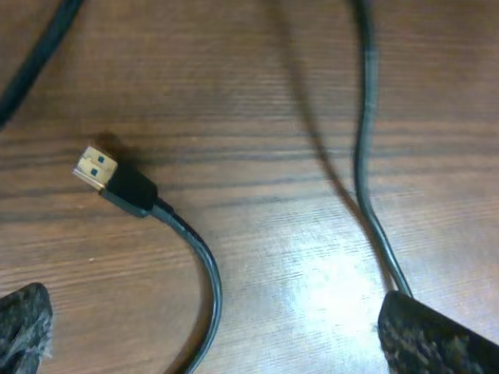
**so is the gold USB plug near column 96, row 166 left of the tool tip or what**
yes

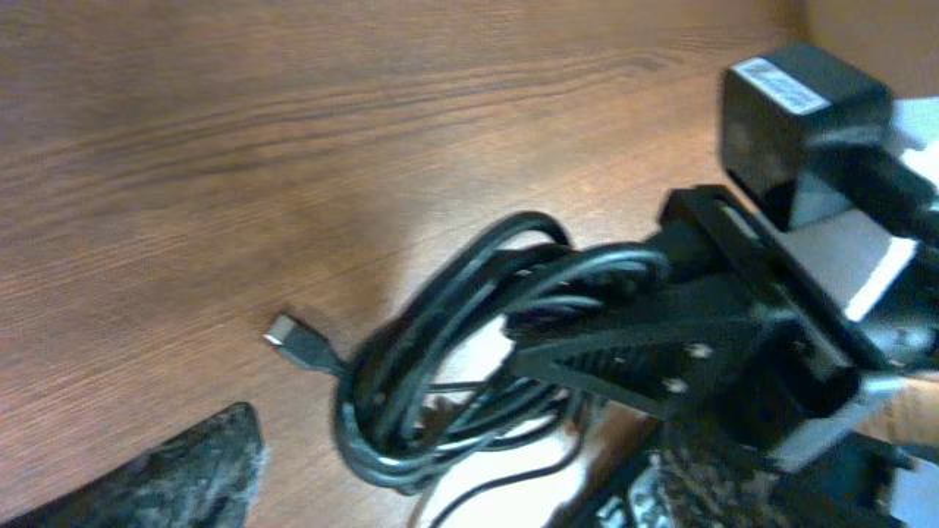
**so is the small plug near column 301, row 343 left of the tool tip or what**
yes

